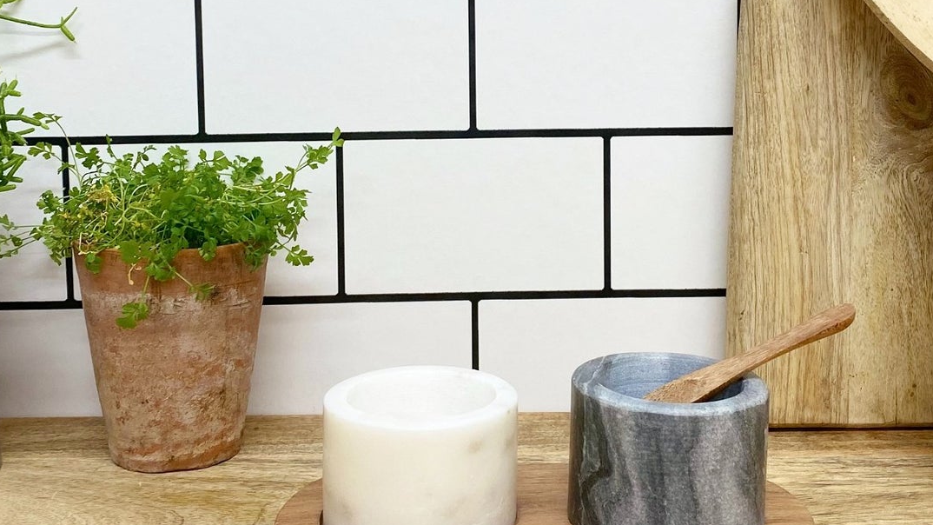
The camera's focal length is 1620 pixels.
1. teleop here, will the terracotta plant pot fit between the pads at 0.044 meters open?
no
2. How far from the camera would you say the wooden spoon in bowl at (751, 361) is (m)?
0.651
